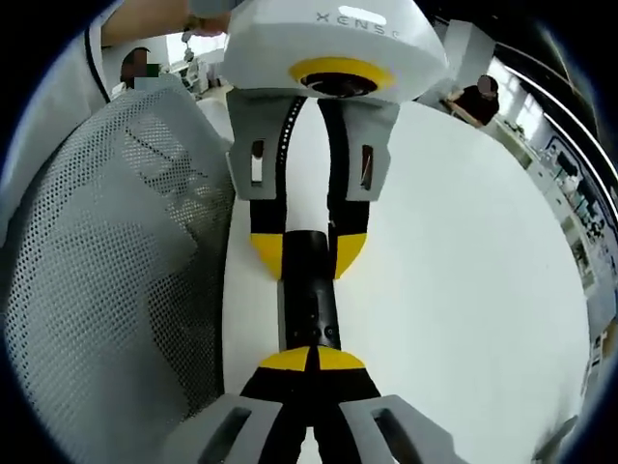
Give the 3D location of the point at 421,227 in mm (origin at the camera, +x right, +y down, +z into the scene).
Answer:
(131, -22, 212)

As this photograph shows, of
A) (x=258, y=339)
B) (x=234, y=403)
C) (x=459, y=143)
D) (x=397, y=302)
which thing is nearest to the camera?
(x=234, y=403)

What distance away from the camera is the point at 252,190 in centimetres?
12.2

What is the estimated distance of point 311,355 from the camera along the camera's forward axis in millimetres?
103

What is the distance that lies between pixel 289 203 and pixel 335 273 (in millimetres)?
92

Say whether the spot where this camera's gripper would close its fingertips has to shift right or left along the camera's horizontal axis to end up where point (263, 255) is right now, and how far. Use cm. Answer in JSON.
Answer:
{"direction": "left", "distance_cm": 4.7}

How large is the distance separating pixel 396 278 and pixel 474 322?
0.365 ft

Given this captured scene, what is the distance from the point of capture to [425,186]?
0.255 m

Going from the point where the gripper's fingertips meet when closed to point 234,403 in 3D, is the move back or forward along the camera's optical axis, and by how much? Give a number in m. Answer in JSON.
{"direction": "back", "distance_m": 0.077}

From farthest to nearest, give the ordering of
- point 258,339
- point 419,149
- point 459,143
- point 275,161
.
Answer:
point 459,143 → point 419,149 → point 258,339 → point 275,161

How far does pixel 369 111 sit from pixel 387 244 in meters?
0.134

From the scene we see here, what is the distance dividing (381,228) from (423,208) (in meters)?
0.080

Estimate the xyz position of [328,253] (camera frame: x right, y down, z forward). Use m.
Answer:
(0.017, 0.007, 0.179)

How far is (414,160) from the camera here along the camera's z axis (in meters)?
0.289

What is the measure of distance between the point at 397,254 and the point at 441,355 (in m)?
0.111

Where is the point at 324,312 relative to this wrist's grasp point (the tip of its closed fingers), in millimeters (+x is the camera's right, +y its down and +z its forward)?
(1, -4, 25)

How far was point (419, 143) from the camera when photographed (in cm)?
33.1

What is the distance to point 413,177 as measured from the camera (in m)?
0.261

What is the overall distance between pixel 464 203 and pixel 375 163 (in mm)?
246

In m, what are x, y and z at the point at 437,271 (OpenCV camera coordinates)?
(0.136, 0.026, 0.184)

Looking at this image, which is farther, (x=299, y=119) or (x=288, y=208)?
(x=299, y=119)

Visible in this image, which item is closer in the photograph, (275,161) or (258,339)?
(275,161)

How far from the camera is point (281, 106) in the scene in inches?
3.52

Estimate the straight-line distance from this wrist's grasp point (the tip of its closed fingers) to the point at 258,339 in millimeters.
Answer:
56

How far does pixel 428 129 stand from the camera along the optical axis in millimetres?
393

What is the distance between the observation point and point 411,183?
0.833 feet

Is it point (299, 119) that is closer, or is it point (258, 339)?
point (258, 339)
